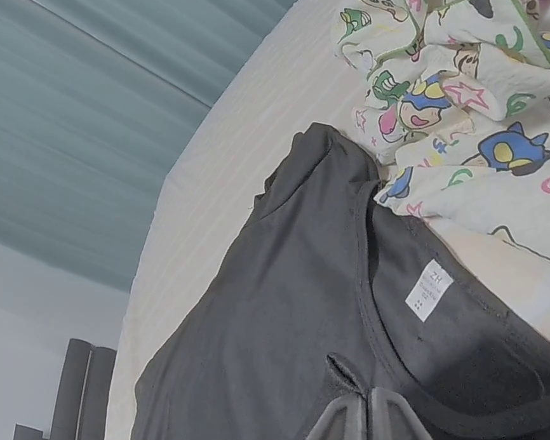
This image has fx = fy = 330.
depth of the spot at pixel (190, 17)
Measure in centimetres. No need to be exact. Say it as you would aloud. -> One hundred thirty-seven centimetres.
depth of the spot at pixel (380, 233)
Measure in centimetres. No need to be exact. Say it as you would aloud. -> Twenty-two centimetres.
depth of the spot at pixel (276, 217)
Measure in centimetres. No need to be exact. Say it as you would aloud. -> Thirty-six centimetres.
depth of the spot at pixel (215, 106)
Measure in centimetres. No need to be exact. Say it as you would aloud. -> One hundred twenty-seven centimetres.
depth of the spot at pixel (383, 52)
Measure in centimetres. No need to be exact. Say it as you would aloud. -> Twenty-four centimetres.
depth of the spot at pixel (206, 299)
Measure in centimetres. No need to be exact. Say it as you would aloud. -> Forty-four centimetres.
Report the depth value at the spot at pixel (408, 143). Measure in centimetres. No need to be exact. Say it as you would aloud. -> Twenty-one centimetres.
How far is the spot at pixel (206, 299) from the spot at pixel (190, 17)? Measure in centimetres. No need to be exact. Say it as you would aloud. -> One hundred forty centimetres.
